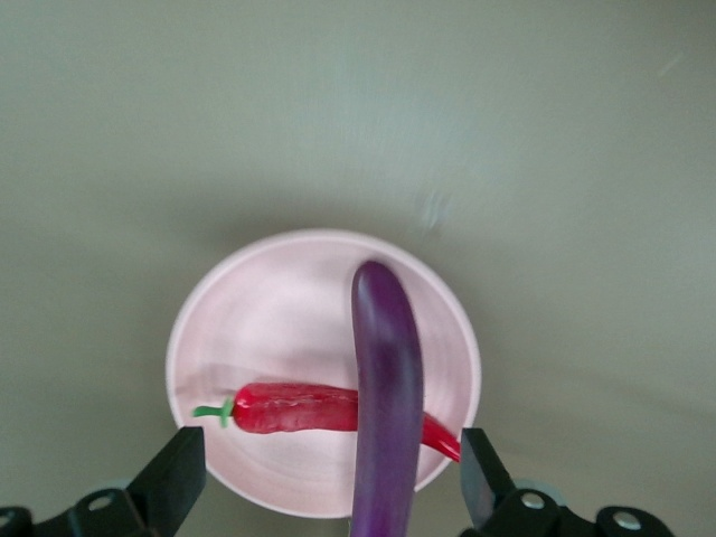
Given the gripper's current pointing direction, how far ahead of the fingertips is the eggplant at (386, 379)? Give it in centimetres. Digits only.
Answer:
9.2
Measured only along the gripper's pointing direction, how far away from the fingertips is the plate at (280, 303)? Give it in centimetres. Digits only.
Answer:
12.5
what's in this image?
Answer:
A purple eggplant and a red chili pepper on a round pale pink plate, with black gripper fingers at the bottom edge.
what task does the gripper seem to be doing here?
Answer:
Looks like it's placing the eggplant on the plate or picking it up from there.
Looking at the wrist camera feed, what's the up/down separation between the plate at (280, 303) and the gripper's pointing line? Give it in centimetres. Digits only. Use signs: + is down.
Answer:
-3.1
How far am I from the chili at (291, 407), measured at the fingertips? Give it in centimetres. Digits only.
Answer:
13.6
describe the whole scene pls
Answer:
A pale pink round plate sits on a plain grey-green surface, with a red chili lying across it and a long purple eggplant crossing over the chili. Two black gripper fingers come in from the bottom left and bottom right. The rest of the surface is empty.
